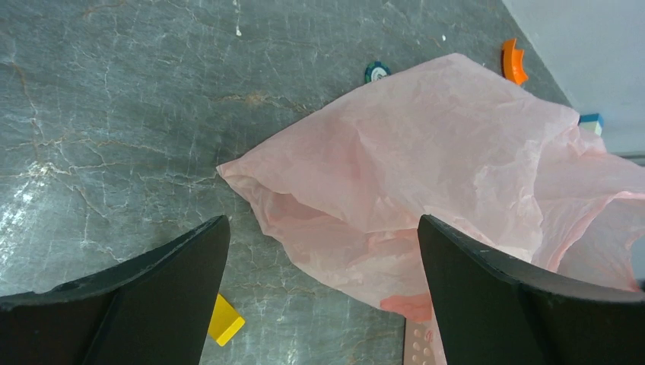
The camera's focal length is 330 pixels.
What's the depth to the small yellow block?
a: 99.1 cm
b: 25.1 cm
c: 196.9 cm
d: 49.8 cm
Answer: b
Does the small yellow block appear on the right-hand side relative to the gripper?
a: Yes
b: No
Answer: b
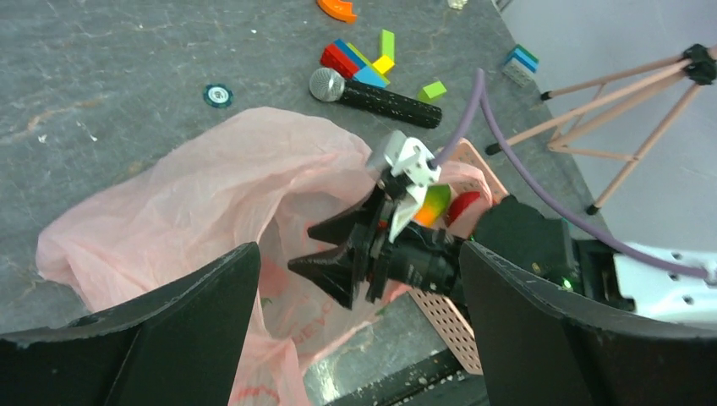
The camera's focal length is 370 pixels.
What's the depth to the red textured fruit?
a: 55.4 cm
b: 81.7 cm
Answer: a
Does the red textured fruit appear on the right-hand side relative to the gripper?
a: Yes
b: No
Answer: a
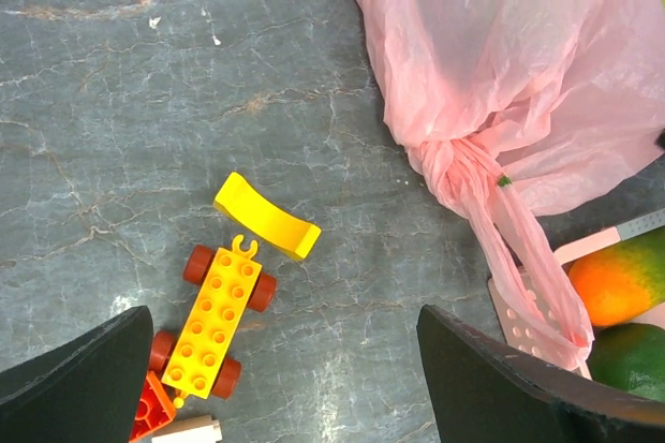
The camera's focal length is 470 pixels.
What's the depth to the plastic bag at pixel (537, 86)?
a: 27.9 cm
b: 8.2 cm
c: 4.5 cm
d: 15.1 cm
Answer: a
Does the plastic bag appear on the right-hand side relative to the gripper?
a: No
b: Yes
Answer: b
